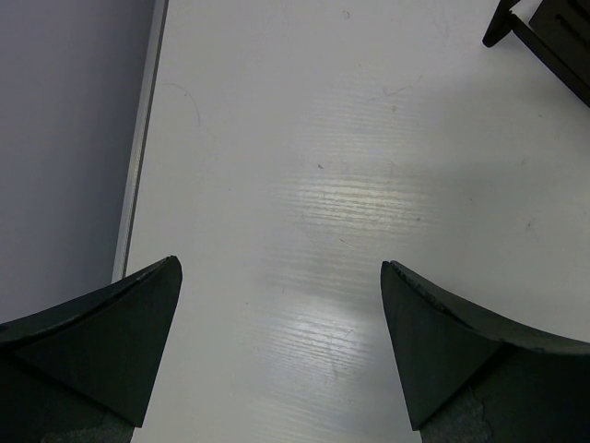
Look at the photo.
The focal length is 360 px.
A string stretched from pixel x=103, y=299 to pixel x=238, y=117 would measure 21.5 cm.
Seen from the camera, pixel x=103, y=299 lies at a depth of 9.7 cm.
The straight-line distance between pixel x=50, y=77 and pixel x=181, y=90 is 9.6 cm.
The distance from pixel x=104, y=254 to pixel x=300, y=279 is 19.5 cm.
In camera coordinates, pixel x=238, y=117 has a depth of 28.4 cm.
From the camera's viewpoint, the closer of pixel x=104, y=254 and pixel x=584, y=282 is pixel x=584, y=282.
